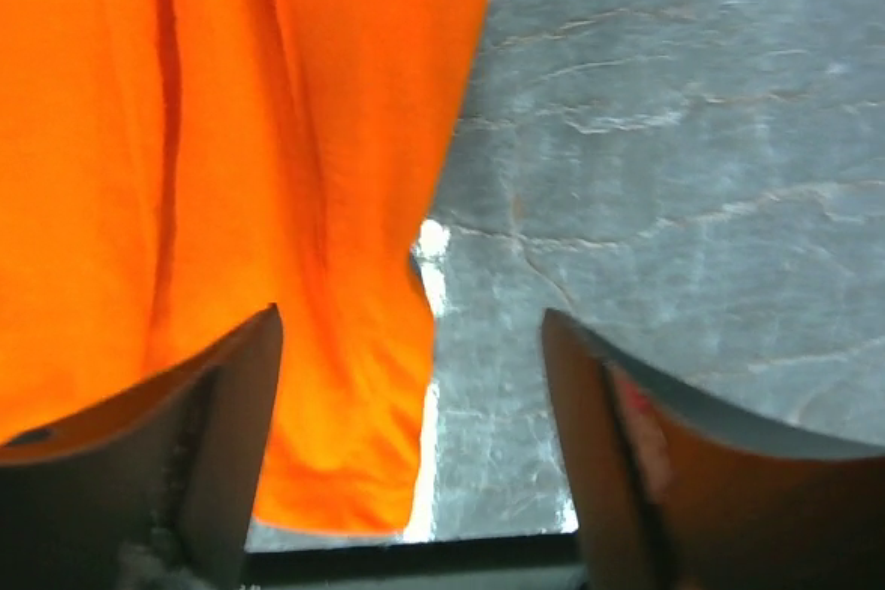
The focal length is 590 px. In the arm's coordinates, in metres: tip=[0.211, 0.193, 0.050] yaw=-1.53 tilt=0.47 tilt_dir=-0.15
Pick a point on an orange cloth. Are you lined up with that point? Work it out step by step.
Orange cloth: at (202, 77)
Spot straight below the gripper: (400, 265)
Gap right in the picture ≈ -0.051 m
Gap up in the picture ≈ 0.058 m
Picture right, in the arm's axes = (cos(yaw), sin(yaw)) = (cos(-1.53), sin(-1.53)) = (0.041, -0.999)
Picture up, in the arm's axes = (-sin(yaw), cos(yaw)) = (0.999, 0.041)
Move = gap right * picture right + gap up * picture up = -0.051 * (0.041, -0.999) + 0.058 * (0.999, 0.041) = (0.056, 0.053) m
New position = tip + move = (0.211, 0.193) + (0.056, 0.053) = (0.267, 0.246) m
Distance to move = sqrt(0.056^2 + 0.053^2) = 0.077 m
Lined up (within 0.02 m)? 0.077 >= 0.02, so no
